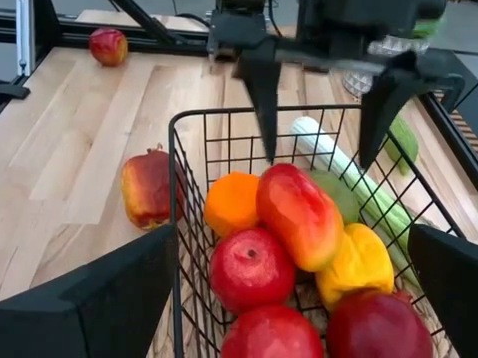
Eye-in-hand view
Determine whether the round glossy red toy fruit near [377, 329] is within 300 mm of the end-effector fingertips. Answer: Yes.
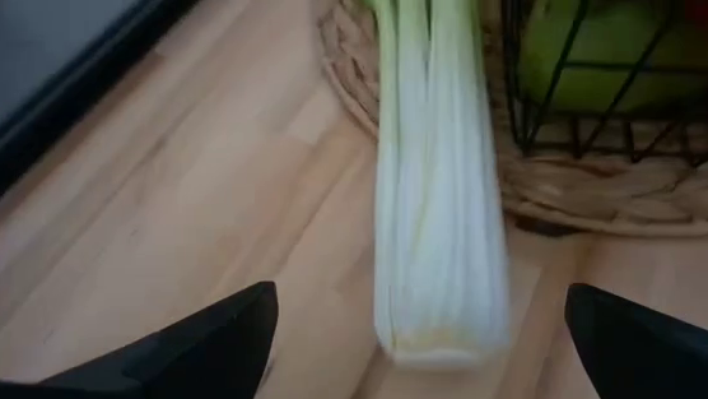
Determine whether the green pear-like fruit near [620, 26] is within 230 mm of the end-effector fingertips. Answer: Yes.
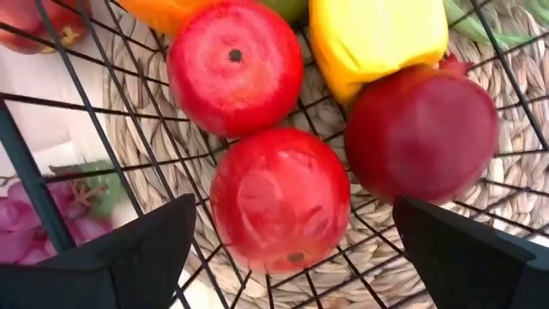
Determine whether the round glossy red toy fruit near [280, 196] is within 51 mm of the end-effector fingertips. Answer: Yes.
